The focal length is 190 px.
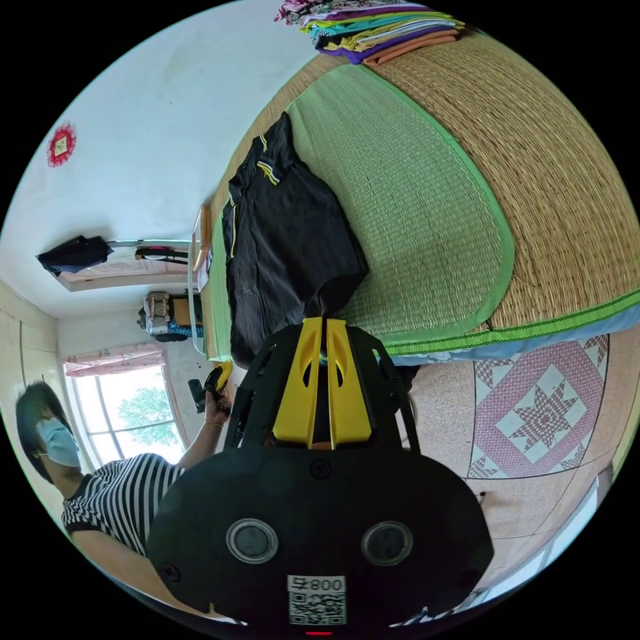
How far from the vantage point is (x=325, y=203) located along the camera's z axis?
1.039 ft

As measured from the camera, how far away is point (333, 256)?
315mm

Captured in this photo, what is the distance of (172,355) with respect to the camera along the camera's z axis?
294.2cm

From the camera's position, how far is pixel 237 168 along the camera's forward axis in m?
0.70

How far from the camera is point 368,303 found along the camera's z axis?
278 mm

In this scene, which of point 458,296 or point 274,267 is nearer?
point 458,296

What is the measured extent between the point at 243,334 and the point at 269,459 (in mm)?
663

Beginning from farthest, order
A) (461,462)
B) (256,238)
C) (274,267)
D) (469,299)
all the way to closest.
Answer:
(461,462)
(256,238)
(274,267)
(469,299)

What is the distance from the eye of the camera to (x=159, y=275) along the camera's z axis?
201.5 cm

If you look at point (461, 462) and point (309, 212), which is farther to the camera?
point (461, 462)

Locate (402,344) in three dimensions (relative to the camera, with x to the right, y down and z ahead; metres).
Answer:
(0.111, 0.026, 0.246)

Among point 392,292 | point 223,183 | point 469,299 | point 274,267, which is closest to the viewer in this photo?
point 469,299

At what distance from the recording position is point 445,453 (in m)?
0.70

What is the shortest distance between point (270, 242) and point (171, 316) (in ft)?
10.13

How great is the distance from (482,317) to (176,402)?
433.2 centimetres

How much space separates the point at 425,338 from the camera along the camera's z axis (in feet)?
0.72

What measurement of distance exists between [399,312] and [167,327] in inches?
135.18

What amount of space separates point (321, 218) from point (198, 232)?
135.9 centimetres

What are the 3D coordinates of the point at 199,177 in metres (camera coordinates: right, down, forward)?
(-0.802, -0.957, 0.813)

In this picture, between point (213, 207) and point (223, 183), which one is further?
point (213, 207)

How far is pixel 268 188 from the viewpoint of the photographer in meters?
0.48

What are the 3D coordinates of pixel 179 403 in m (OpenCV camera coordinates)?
(-2.846, 1.529, 2.843)

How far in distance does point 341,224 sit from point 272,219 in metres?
0.28
